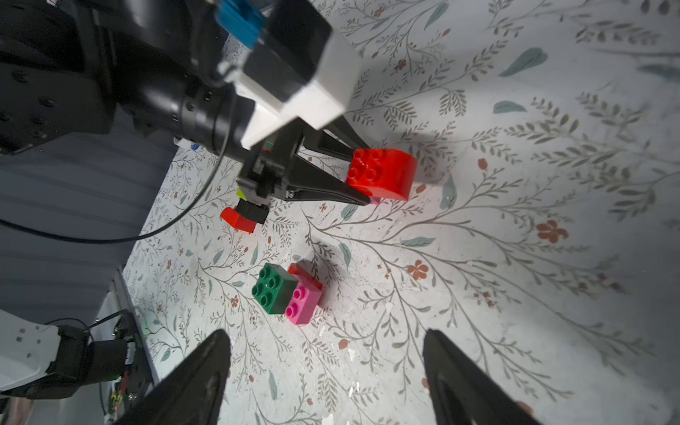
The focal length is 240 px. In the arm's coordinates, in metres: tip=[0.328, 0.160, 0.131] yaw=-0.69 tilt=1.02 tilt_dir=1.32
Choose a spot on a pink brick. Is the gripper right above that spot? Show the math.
Pink brick: pixel (303, 303)
Spot straight below the gripper: (418, 334)
Error right in the image ≈ -0.088 m
Error up in the image ≈ 0.022 m
Image right, in the arm's axes = (cos(yaw), sin(yaw)) = (cos(-0.69), sin(-0.69)) = (0.771, -0.637)
Image up, in the arm's axes = (-sin(yaw), cos(yaw)) = (0.637, 0.771)
Move = error right * image right + error up * image up = -0.088 * (0.771, -0.637) + 0.022 * (0.637, 0.771) = (-0.054, 0.073) m
Target = tip + move = (0.328, 0.160) + (-0.054, 0.073) = (0.274, 0.233) m
Length of the move = sqrt((-0.054)^2 + 0.073^2) = 0.091 m
Lined up (within 0.02 m)? 0.091 >= 0.02, so no
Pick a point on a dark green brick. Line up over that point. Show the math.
Dark green brick: pixel (275, 287)
Spot straight below the gripper: (418, 334)
Error right in the image ≈ -0.103 m
Error up in the image ≈ 0.033 m
Image right, in the arm's axes = (cos(yaw), sin(yaw)) = (cos(-0.69), sin(-0.69)) = (0.771, -0.637)
Image up, in the arm's axes = (-sin(yaw), cos(yaw)) = (0.637, 0.771)
Move = error right * image right + error up * image up = -0.103 * (0.771, -0.637) + 0.033 * (0.637, 0.771) = (-0.058, 0.091) m
Target = tip + move = (0.328, 0.160) + (-0.058, 0.091) = (0.270, 0.251) m
Length of the move = sqrt((-0.058)^2 + 0.091^2) = 0.108 m
Lined up before the move (within 0.02 m)? 0.108 >= 0.02, so no
